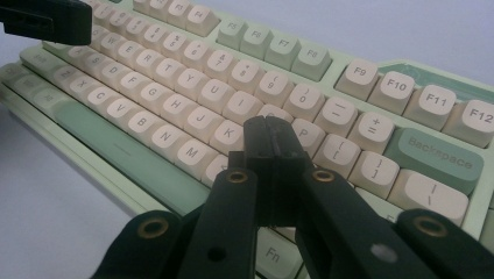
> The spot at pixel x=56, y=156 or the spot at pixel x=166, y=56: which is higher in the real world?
the spot at pixel x=166, y=56
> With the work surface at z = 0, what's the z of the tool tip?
4 centimetres
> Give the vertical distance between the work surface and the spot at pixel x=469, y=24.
0 centimetres
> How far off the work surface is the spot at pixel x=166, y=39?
3 centimetres
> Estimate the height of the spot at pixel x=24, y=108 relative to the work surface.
2 centimetres
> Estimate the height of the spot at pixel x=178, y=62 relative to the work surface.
3 centimetres
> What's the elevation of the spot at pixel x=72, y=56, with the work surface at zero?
3 centimetres
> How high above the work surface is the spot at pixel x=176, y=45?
3 centimetres
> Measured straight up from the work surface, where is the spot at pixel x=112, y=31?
3 centimetres
